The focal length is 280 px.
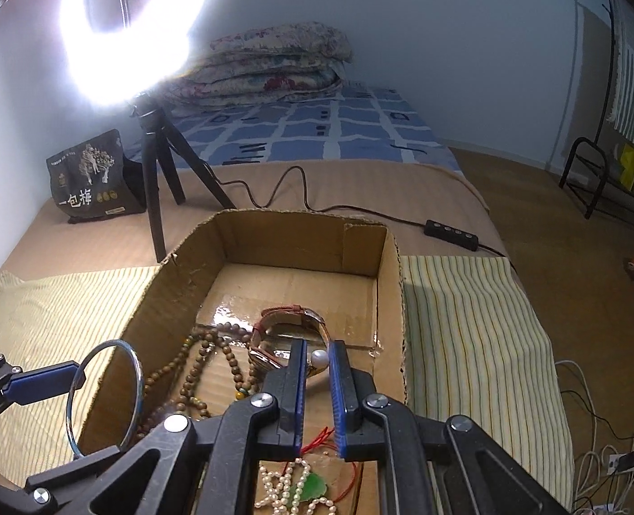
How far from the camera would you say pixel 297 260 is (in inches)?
10.24

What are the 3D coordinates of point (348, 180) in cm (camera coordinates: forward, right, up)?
(40.9, 4.7, 11.8)

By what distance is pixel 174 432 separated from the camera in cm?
5.7

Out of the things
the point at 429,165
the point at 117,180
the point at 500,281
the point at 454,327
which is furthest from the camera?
the point at 429,165

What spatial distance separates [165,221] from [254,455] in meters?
0.388

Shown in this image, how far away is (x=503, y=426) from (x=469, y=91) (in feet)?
5.454

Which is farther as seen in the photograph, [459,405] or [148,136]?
[148,136]

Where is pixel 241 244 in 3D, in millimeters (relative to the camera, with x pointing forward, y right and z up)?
(260, -73, 13)

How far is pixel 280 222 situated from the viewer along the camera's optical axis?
0.239 metres

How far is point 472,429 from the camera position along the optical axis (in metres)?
0.059

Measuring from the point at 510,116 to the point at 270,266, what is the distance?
1.778 m

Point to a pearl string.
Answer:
[293,501]

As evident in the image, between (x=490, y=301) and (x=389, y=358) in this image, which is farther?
(x=490, y=301)

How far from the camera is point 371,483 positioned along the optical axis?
0.405 feet

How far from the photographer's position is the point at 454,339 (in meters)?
0.206

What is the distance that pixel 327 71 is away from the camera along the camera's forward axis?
830 mm

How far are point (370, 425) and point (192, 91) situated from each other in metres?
1.172

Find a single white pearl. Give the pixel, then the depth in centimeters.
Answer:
(321, 358), 17.7 centimeters

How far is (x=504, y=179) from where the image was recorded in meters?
1.192
